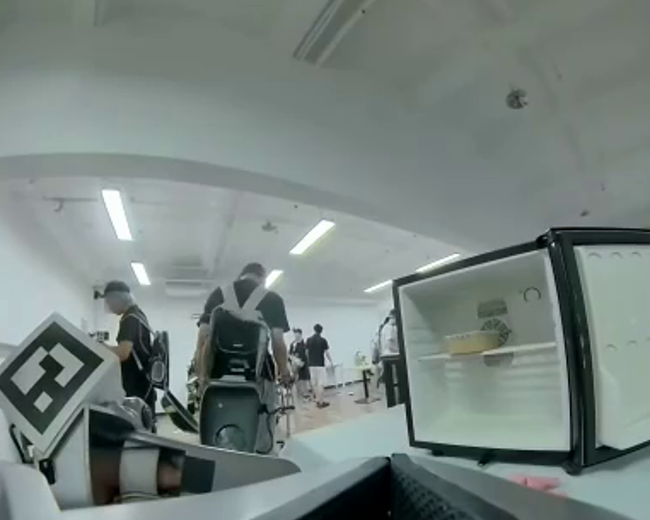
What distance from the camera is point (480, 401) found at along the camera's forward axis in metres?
0.584

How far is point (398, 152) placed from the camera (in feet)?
7.442

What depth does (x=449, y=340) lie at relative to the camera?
1.815ft

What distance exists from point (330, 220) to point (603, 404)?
139.67 inches

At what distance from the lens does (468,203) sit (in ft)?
8.359

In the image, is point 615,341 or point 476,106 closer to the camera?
point 615,341

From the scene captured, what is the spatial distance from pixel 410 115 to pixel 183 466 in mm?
2832

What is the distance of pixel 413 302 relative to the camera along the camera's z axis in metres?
0.686

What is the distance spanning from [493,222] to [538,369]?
8.866ft

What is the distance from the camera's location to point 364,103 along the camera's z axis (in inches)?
86.67

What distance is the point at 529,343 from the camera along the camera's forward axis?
52.5cm

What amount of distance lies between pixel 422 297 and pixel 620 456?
61.6cm

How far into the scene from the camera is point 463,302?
70.9 cm

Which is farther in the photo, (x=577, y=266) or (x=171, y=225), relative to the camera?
(x=171, y=225)

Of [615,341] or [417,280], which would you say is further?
[417,280]

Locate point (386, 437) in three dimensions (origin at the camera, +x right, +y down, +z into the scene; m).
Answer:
(0.177, 0.568, 0.684)

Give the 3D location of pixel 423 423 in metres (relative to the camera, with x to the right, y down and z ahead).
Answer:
(0.248, 0.429, 0.550)

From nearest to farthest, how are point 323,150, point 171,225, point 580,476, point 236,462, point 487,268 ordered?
point 236,462 → point 580,476 → point 487,268 → point 323,150 → point 171,225

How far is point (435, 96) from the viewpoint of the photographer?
210.7 cm

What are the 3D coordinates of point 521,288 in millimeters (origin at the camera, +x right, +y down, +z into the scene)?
(537, 56, 582)

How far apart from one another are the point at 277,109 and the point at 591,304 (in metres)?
2.125

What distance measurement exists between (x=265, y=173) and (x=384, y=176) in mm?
1012

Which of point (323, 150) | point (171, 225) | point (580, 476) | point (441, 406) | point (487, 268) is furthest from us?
point (171, 225)
